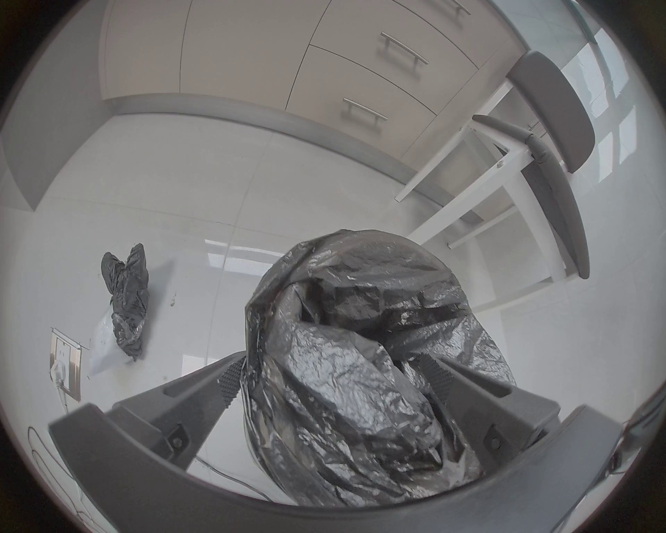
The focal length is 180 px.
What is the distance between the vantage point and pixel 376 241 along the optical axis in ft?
0.48

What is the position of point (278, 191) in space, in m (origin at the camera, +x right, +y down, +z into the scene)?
(-0.145, -0.202, 0.452)

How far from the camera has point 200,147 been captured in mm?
399

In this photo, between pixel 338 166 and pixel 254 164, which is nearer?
pixel 254 164

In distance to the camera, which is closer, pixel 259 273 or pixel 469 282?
pixel 259 273

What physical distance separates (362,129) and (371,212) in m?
0.29

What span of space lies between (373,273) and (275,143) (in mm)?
627

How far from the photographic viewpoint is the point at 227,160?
42.2 centimetres

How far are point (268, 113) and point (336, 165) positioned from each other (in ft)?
1.01

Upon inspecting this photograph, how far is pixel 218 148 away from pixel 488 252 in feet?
4.70

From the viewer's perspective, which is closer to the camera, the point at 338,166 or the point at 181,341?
the point at 181,341

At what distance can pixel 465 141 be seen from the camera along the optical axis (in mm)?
403

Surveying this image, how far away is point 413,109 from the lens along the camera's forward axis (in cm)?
43.1

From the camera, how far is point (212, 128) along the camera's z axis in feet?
1.46

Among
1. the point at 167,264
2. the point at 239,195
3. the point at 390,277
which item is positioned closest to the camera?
the point at 390,277

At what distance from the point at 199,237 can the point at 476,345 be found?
0.48 m

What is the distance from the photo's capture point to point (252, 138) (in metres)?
0.50

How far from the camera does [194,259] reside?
0.30 m

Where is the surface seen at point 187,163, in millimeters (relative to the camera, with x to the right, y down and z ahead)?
(-396, -283, 364)

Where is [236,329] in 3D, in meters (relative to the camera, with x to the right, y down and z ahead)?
(-0.171, 0.113, 0.289)

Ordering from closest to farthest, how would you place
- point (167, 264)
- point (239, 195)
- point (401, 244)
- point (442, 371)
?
point (442, 371), point (401, 244), point (167, 264), point (239, 195)

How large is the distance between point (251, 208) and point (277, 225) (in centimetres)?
7.8

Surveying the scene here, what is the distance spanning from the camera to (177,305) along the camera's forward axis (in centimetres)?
25.6
